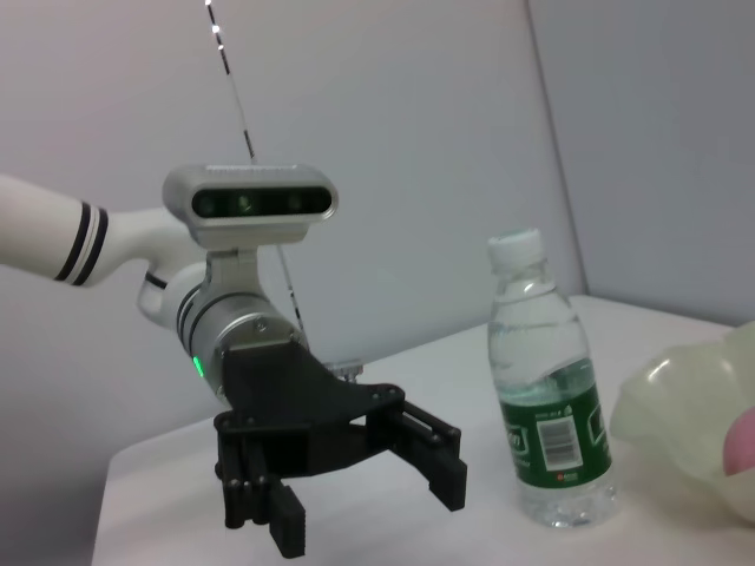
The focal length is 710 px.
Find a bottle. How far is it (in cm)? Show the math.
Position in the image: (549, 402)
Opposite edges: (512, 234), (577, 525)
Size in pixels = sqrt((577 - 512)^2 + (525 - 234)^2) = 298 px
Real size: about 17.8 cm
Distance = focal length * real size / size in pixels = 710 * 17.8 / 298 = 42.4 cm
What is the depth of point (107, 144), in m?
0.769
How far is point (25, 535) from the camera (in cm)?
78.3
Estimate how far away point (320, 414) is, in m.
0.303
